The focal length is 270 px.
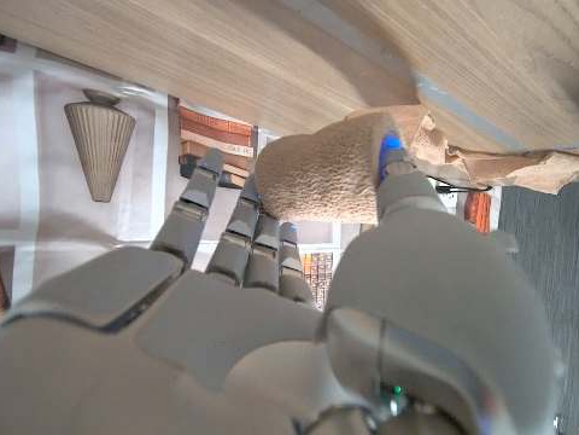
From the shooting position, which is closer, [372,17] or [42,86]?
[372,17]

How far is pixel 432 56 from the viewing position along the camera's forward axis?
256 millimetres

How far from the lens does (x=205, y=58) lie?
0.31m

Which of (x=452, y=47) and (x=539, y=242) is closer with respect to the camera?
(x=452, y=47)

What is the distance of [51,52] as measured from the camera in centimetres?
34.1

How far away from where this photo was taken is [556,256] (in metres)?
1.39

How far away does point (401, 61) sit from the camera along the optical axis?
267mm

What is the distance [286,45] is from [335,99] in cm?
11.1

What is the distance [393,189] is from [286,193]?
0.06 m

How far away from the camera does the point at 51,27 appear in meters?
0.29

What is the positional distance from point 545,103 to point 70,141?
0.58 m

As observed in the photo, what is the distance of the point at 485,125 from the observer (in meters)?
0.37

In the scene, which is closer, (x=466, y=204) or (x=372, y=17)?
(x=372, y=17)

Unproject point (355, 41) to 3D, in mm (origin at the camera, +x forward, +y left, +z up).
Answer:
(252, -60, 148)

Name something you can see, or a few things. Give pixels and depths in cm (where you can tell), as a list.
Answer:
- loose strip (501, 163): 45.4 cm
- tan wrap roll (319, 169)

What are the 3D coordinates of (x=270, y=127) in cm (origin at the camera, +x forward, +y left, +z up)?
(48.3, 3.3, 14.7)

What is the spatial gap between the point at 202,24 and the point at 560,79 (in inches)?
13.53

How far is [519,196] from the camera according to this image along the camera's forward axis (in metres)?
1.53
